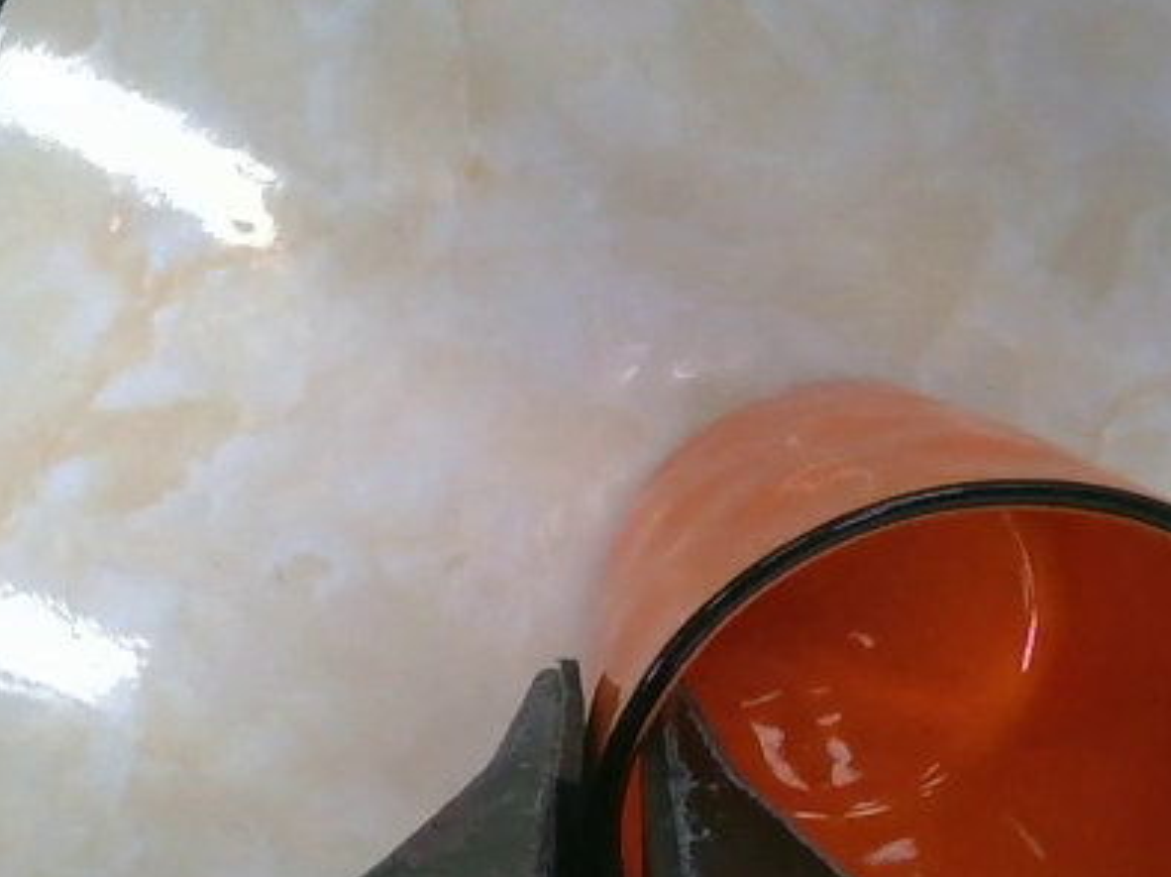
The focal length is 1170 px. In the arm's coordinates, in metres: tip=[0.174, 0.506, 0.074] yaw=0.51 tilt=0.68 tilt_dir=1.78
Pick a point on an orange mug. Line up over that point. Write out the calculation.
Orange mug: at (1020, 688)
Spot straight below the gripper: (552, 583)
Gap right in the picture ≈ 0.073 m
Gap up in the picture ≈ -0.013 m
Picture right, in the arm's axes = (cos(yaw), sin(yaw)) = (cos(0.51), sin(0.51)) = (0.873, 0.488)
Picture up, in the arm's axes = (-sin(yaw), cos(yaw)) = (-0.488, 0.873)
Move = gap right · picture right + gap up · picture up = 0.073 · (0.873, 0.488) + (-0.013) · (-0.488, 0.873) = (0.070, 0.024) m
Target = tip + move = (0.174, 0.506) + (0.070, 0.024) = (0.244, 0.530) m
Distance to move = √(0.070² + 0.024²) = 0.074 m
Already lined up (within 0.02 m)? 0.074 ≥ 0.02, so no
